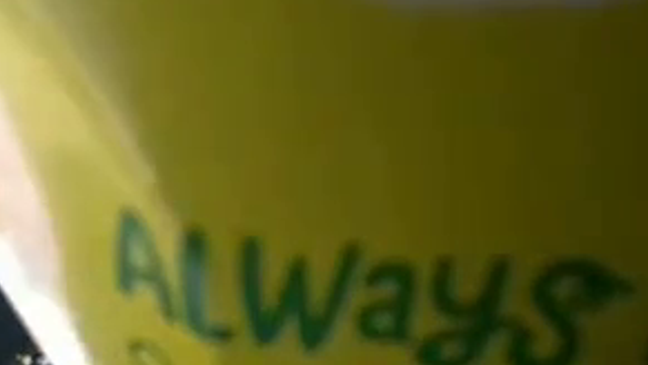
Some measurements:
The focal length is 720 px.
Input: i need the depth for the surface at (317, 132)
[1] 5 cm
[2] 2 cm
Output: [1] 5 cm
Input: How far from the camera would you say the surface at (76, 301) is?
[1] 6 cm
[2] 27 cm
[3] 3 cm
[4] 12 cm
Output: [1] 6 cm
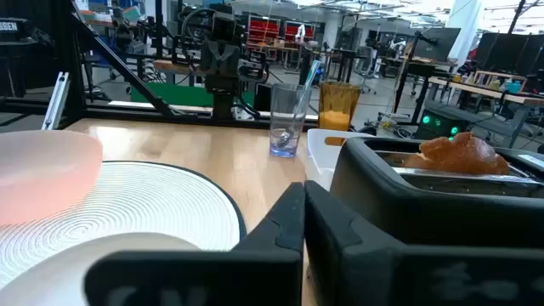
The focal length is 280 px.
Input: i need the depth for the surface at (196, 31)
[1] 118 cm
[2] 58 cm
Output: [2] 58 cm
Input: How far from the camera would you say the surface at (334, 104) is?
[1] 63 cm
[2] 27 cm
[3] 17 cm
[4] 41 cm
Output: [1] 63 cm
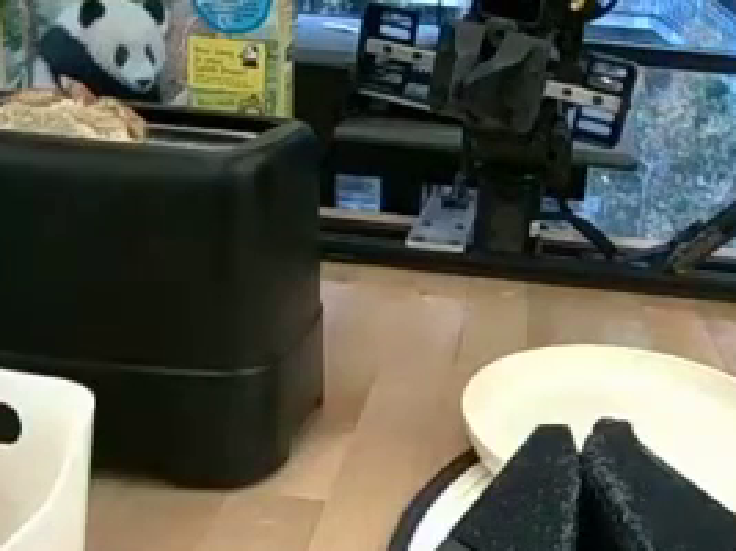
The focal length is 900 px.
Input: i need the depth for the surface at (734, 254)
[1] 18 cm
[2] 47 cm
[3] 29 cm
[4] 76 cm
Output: [4] 76 cm
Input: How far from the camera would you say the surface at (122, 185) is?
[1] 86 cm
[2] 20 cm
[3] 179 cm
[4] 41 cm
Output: [4] 41 cm
